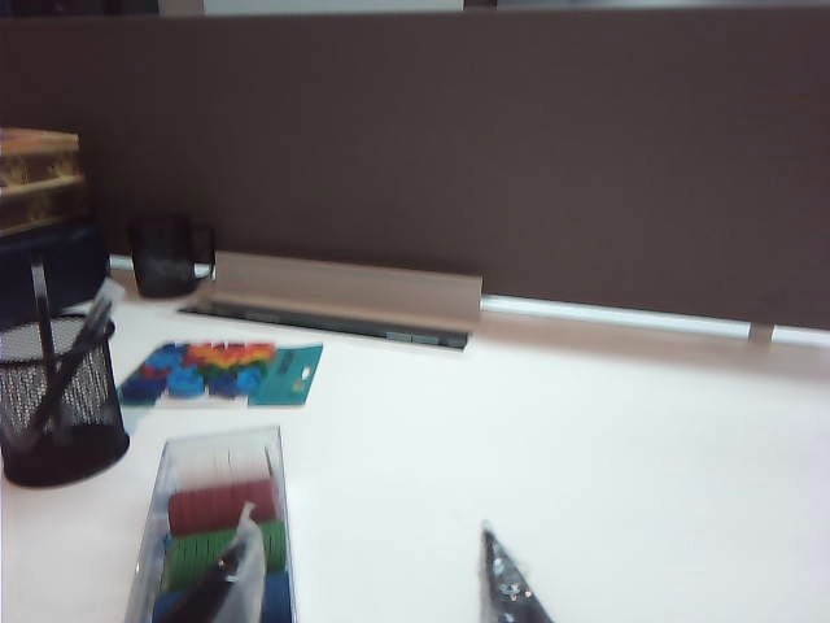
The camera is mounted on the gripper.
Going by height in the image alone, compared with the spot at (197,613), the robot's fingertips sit higher.
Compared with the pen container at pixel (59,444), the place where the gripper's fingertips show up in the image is lower.
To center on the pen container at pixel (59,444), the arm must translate left.
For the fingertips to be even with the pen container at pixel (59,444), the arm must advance 23.3 centimeters.
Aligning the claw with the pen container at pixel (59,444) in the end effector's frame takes 24.7 centimeters to the left and 21.2 centimeters down.
